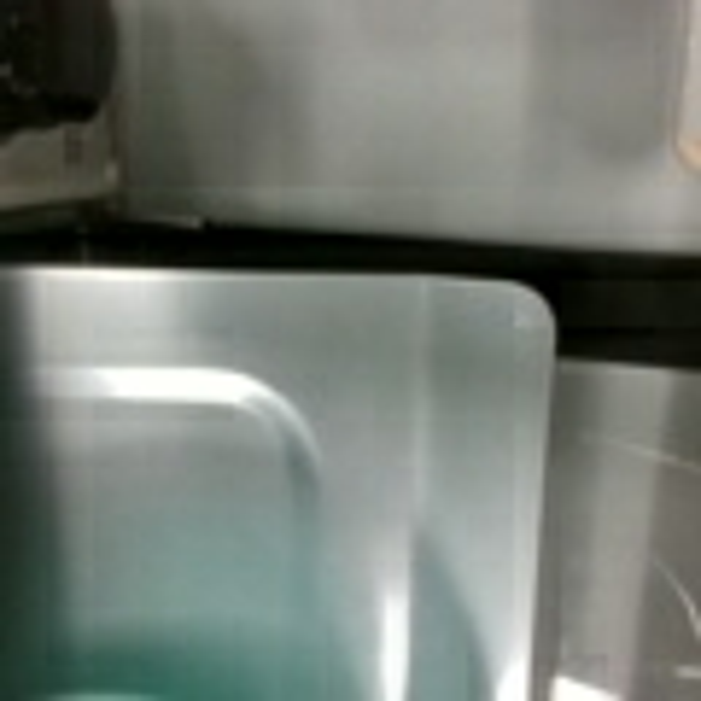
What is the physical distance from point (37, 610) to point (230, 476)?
52mm

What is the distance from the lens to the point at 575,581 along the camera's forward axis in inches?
9.35

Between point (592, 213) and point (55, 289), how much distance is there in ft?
0.419

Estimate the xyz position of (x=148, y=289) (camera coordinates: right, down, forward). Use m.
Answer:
(-0.044, -0.017, 0.170)

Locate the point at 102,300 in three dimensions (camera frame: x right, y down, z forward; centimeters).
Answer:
(-5.4, -1.5, 17.3)

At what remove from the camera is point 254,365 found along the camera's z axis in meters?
0.172

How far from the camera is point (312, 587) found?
0.595 feet

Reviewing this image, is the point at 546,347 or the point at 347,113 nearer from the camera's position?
the point at 546,347

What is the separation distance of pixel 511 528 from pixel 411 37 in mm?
123

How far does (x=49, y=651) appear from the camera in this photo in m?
0.190

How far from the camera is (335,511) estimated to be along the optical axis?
177 mm

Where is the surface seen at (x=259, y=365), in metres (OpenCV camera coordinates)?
(-0.023, -0.003, 0.171)

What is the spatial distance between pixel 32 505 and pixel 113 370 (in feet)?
0.117

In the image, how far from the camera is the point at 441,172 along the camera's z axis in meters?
0.226

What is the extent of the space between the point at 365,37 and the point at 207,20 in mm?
41

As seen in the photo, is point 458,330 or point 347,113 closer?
point 458,330

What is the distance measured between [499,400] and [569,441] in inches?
2.86

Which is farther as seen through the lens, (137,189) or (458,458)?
(137,189)

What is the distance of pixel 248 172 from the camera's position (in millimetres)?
235

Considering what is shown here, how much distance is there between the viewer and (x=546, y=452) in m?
0.166

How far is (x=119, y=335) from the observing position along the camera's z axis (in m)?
0.175
